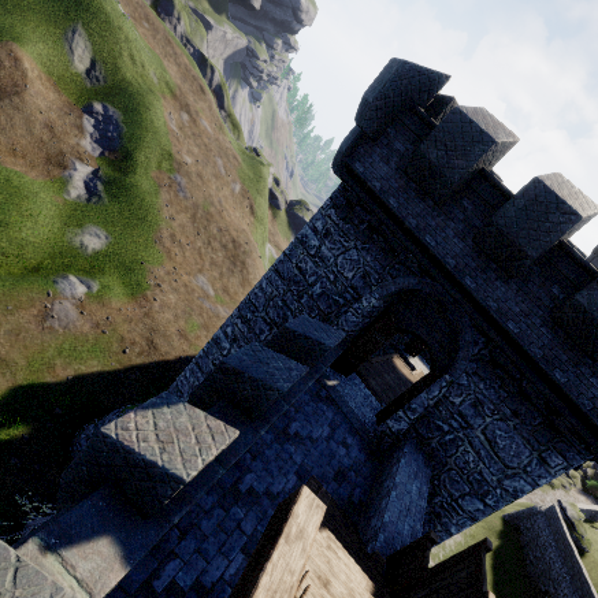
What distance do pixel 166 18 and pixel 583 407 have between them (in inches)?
2535

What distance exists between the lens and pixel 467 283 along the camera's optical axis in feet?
36.3

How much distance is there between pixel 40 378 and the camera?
62.3ft

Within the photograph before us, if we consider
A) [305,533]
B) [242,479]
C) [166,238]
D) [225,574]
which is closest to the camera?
[305,533]

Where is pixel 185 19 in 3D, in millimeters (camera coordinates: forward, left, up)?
(59407, 14435, 34779)

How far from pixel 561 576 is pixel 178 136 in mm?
46069

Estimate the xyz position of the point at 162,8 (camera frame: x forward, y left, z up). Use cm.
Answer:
(5733, 1673, 3483)

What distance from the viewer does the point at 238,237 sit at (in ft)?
128

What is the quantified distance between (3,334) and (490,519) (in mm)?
37137

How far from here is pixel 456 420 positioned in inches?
453

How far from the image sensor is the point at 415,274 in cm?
1229

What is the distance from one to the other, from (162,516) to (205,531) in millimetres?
1759

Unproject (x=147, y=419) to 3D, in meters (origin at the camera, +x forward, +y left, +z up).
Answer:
(5.66, 2.03, -1.62)

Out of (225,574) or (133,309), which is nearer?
(225,574)

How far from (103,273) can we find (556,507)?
126 feet

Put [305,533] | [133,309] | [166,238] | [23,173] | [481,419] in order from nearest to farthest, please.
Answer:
[305,533] < [481,419] < [133,309] < [23,173] < [166,238]

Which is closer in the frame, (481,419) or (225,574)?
(225,574)

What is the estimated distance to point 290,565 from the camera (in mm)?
2912

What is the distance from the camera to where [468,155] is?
10764 millimetres

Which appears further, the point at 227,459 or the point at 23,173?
the point at 23,173

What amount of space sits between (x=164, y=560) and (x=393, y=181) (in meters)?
10.3

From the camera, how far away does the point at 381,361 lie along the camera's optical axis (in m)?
17.6

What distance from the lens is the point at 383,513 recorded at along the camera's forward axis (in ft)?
28.9
